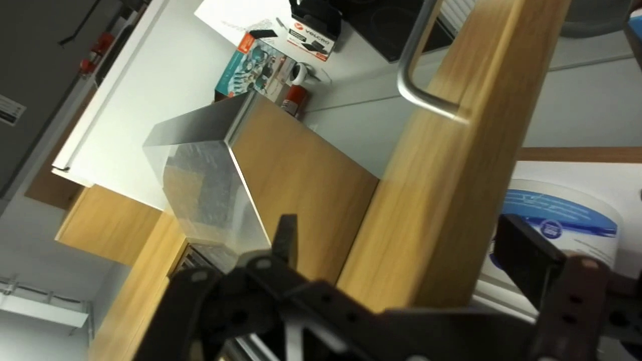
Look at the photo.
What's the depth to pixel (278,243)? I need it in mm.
130 mm or so.
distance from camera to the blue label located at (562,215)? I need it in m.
Maybe 0.460 m.
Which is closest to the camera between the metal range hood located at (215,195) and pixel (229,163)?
Pretty sure it's pixel (229,163).
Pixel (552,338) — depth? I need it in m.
About 0.076 m from the camera.
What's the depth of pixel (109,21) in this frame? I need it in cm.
The depth is 385.7 cm.
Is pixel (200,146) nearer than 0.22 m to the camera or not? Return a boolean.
False
